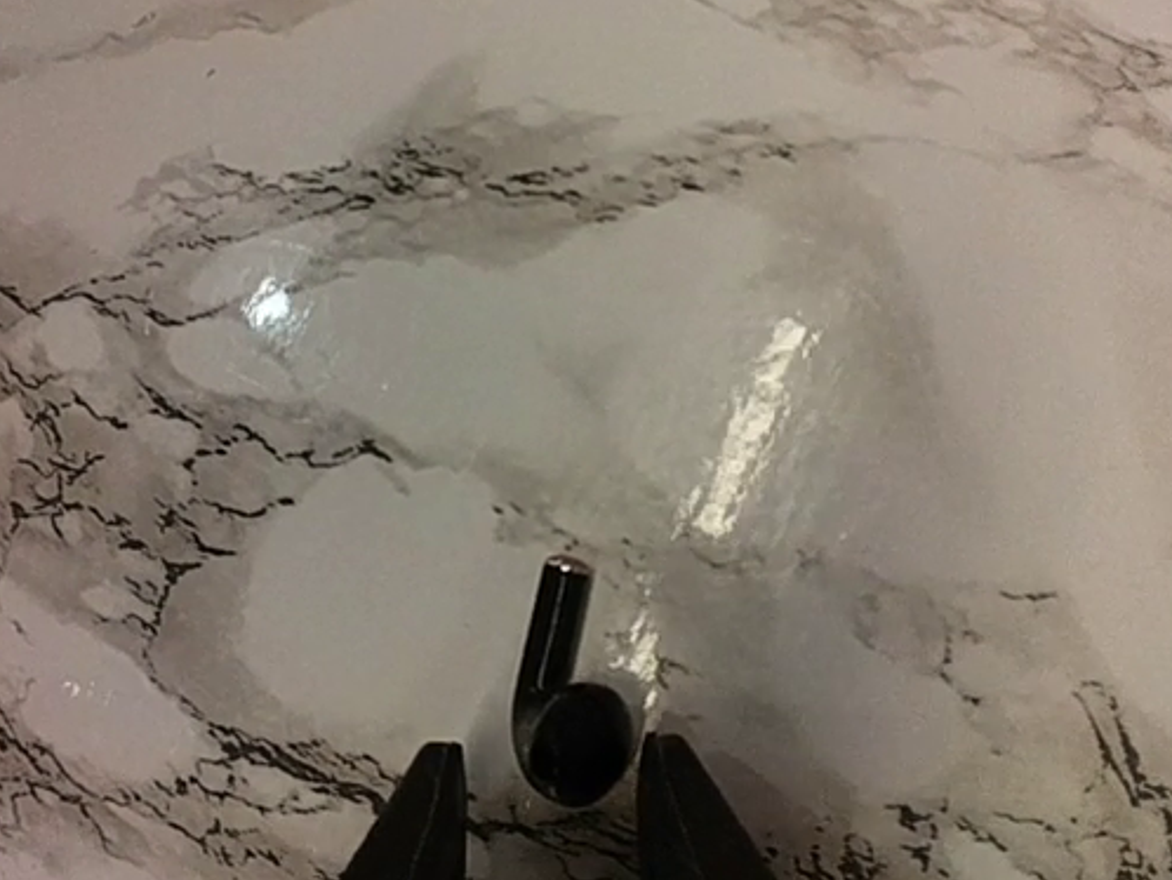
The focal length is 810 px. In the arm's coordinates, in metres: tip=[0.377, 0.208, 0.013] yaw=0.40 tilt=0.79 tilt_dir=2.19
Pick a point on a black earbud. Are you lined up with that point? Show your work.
Black earbud: pixel (575, 725)
Going straight down, the gripper lands at: (556, 777)
Gap right in the picture ≈ 0.003 m
Gap up in the picture ≈ 0.006 m
Picture right, in the arm's axes = (cos(yaw), sin(yaw)) = (cos(0.40), sin(0.40)) = (0.921, 0.389)
Picture up, in the arm's axes = (-sin(yaw), cos(yaw)) = (-0.389, 0.921)
Move = gap right * picture right + gap up * picture up = 0.003 * (0.921, 0.389) + 0.006 * (-0.389, 0.921) = (0.000, 0.007) m
New position = tip + move = (0.377, 0.208) + (0.000, 0.007) = (0.377, 0.215) m
Distance to move = sqrt(0.000^2 + 0.007^2) = 0.007 m
Lined up (within 0.02 m)? 0.007 < 0.02, so yes
